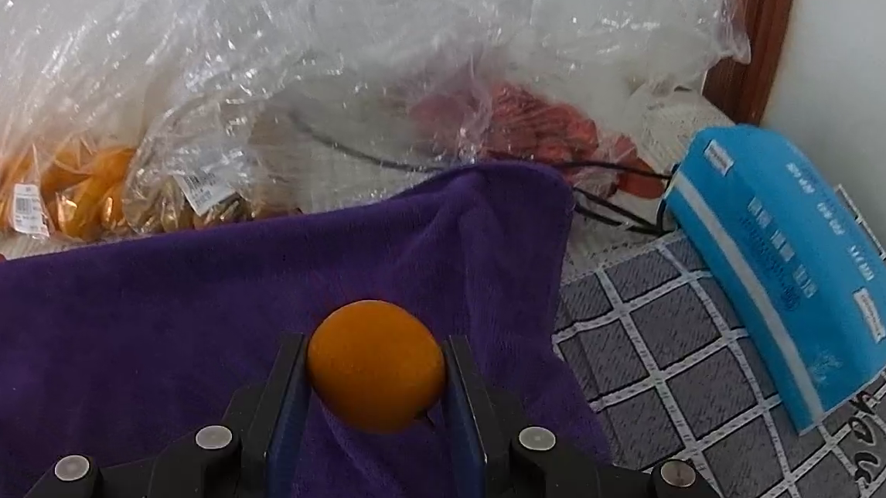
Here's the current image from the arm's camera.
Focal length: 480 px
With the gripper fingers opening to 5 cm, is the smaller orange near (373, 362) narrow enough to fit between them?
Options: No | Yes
Yes
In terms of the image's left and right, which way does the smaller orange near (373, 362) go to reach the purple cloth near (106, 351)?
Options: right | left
left
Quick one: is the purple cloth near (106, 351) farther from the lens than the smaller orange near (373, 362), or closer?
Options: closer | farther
farther
